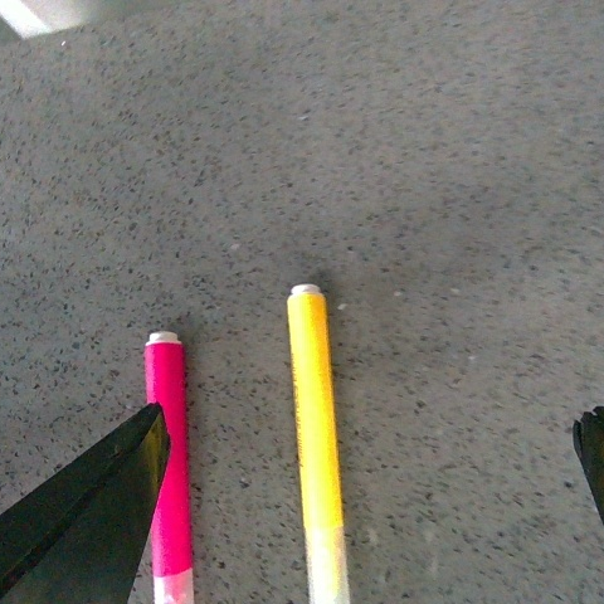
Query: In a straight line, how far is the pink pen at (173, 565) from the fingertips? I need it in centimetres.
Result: 13.3
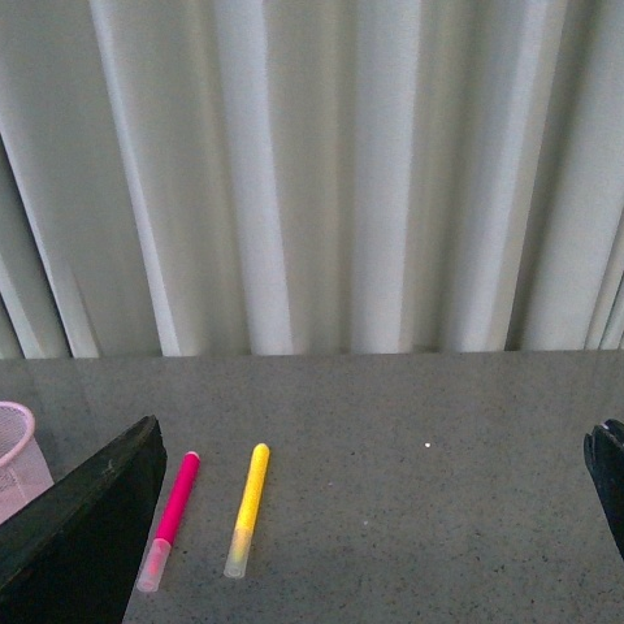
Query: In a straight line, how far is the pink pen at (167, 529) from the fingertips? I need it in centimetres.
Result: 37.6
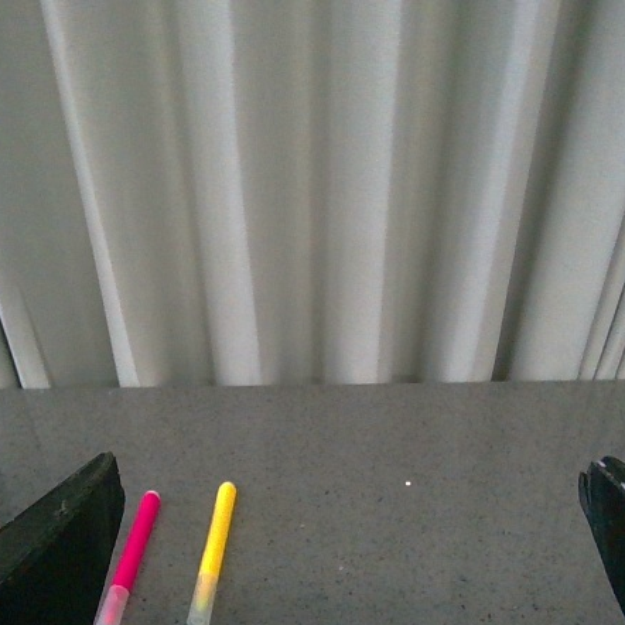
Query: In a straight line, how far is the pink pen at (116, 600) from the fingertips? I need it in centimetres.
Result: 36.7
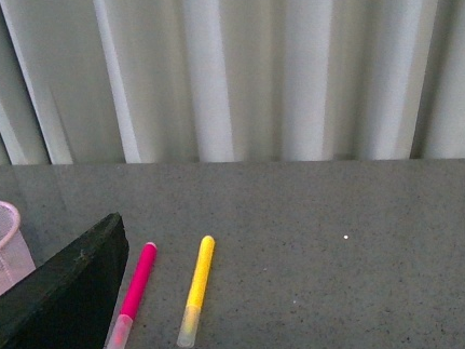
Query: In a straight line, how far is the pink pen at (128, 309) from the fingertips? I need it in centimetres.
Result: 37.4
